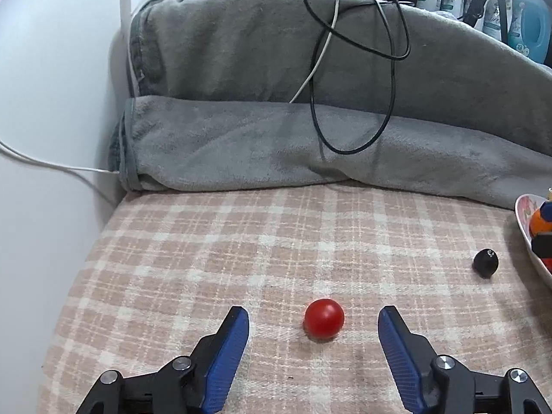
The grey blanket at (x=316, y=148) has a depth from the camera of 0.248 meters.
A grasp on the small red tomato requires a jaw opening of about 0.025 meters.
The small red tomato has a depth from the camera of 0.156 meters.
